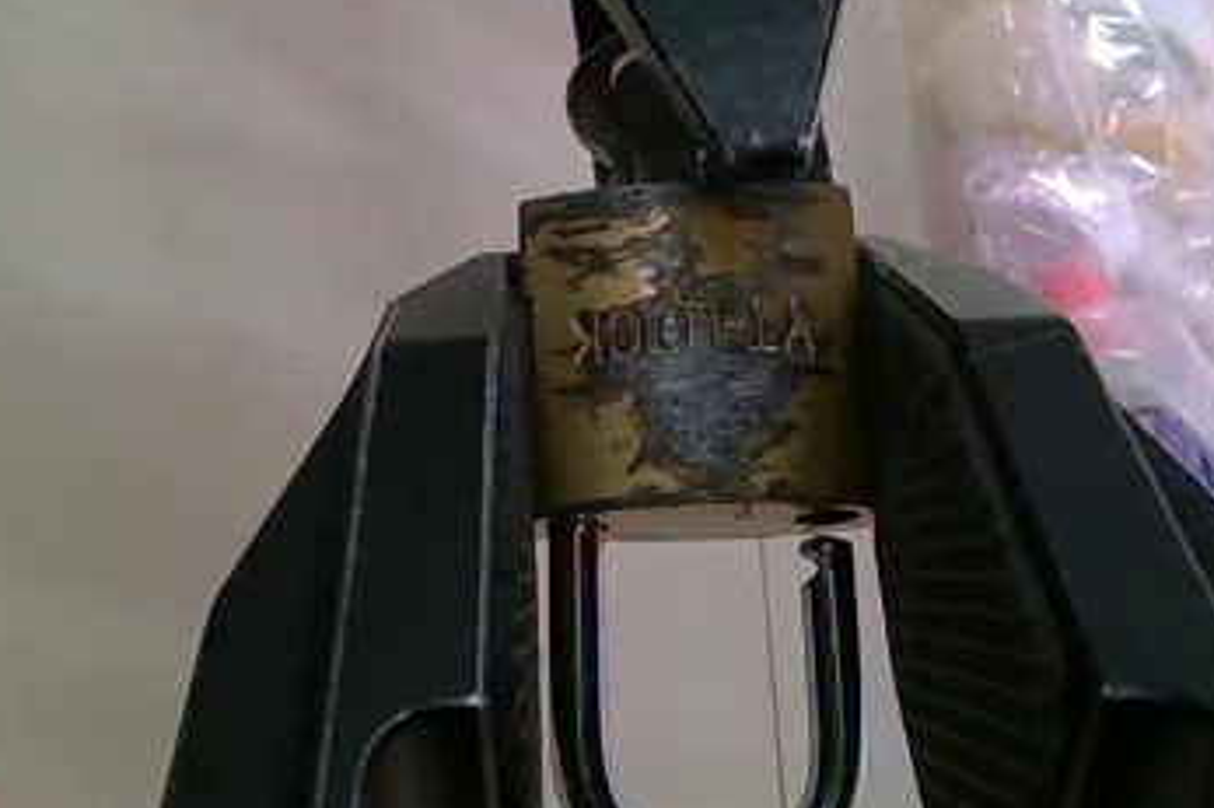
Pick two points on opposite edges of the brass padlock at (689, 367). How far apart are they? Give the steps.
Actual size: about 2.2 cm
Endpoints: (689, 187), (689, 505)
Size in pixels = 505 - 187 = 318 px
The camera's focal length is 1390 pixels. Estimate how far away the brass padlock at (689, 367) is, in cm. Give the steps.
Depth = focal length * actual size / size in pixels = 1390 * 2.2 / 318 = 9.6 cm
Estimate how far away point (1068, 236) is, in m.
0.457
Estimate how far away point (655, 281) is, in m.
0.094
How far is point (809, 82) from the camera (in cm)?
9.8
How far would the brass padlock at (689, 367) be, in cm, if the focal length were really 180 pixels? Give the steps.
Depth = focal length * actual size / size in pixels = 180 * 2.2 / 318 = 1.2 cm
